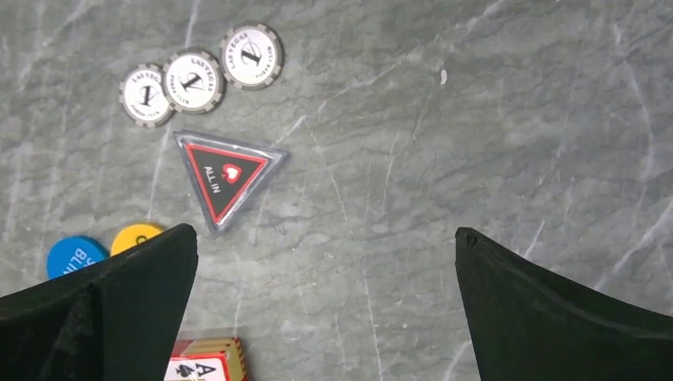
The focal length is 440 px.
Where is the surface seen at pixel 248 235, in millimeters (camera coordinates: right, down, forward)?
(-57, 29, 283)

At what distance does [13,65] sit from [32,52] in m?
0.018

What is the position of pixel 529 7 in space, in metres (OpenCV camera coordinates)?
(0.103, -0.098, 0.230)

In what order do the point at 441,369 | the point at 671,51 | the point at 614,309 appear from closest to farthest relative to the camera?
the point at 614,309 → the point at 671,51 → the point at 441,369

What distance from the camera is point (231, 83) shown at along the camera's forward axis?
0.266 m

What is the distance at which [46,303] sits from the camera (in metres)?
0.080

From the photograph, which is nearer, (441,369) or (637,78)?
(637,78)

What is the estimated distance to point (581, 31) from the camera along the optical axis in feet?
0.745

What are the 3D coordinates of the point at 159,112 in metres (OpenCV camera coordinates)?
(-0.112, -0.049, 0.276)

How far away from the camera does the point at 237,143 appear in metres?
0.266

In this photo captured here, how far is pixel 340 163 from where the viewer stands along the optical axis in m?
0.264

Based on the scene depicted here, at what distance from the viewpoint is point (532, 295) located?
0.087 metres

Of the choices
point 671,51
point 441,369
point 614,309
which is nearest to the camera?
point 614,309

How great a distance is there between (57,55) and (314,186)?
0.192m

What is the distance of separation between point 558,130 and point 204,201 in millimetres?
212

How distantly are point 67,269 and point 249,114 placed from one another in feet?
0.566

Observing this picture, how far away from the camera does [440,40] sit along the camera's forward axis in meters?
0.241

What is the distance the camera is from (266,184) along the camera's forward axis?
0.275 metres

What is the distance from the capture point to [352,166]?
0.263 metres

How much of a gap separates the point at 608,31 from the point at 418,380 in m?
0.229

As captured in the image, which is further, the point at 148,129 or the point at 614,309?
the point at 148,129

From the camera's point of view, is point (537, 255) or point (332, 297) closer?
point (537, 255)

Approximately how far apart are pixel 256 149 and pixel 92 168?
121mm
